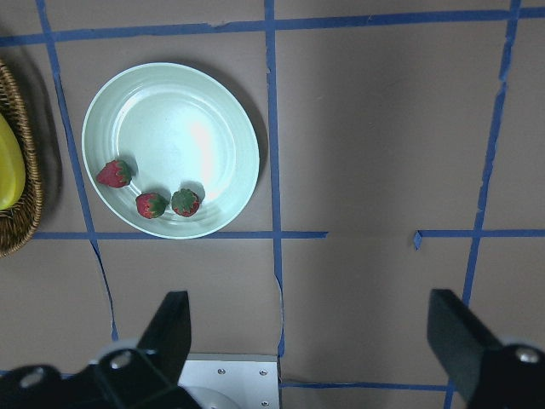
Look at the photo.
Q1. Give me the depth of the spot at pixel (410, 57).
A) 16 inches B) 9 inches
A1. A)

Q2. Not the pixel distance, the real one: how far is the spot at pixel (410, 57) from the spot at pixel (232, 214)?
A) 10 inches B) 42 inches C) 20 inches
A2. A)

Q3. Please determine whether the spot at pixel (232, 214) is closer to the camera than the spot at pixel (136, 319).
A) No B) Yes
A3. B)

